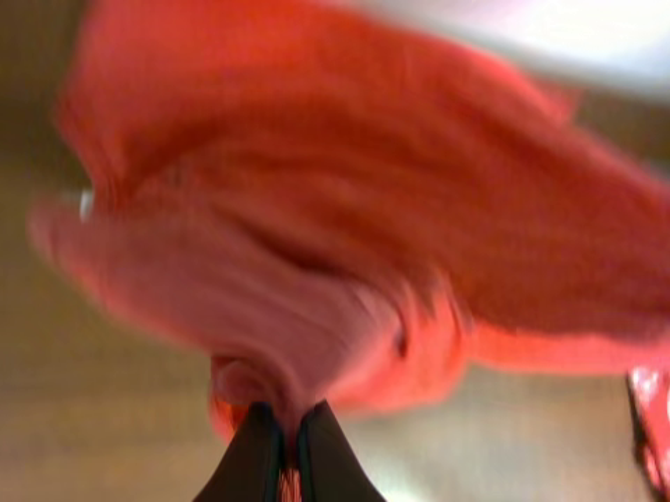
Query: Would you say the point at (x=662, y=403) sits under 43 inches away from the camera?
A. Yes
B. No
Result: A
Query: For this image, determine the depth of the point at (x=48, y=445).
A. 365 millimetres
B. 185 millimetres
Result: A
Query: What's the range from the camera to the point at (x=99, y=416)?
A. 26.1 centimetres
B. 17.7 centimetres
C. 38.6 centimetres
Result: C
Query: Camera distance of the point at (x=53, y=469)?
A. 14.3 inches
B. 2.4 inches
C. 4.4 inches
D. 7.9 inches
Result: A
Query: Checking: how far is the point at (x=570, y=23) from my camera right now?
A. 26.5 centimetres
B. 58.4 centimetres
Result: B
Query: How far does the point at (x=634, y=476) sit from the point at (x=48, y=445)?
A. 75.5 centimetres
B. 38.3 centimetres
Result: A
